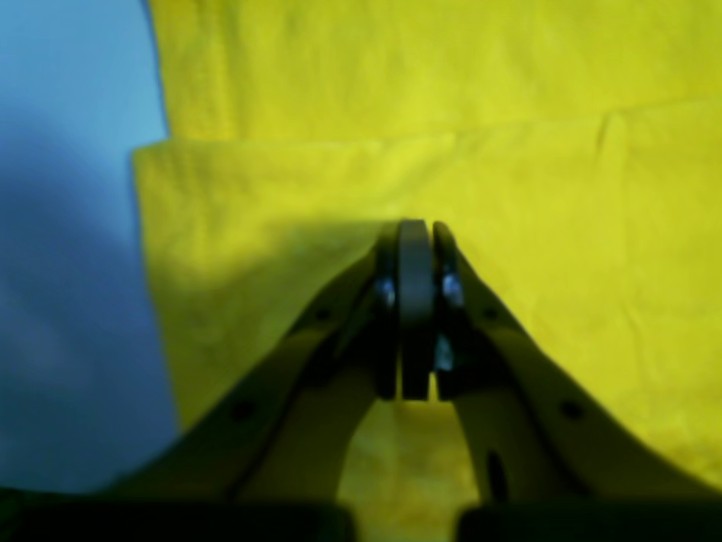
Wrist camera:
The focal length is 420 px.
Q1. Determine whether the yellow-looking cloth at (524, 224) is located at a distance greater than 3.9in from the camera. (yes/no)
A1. Yes.

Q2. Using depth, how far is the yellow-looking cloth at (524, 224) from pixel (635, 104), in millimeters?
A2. About 50mm.

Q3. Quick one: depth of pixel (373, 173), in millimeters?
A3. About 135mm.

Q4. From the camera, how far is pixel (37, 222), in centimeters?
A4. About 15.3cm.

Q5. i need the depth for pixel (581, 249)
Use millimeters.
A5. About 126mm.

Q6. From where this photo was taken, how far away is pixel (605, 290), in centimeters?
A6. About 12.6cm.

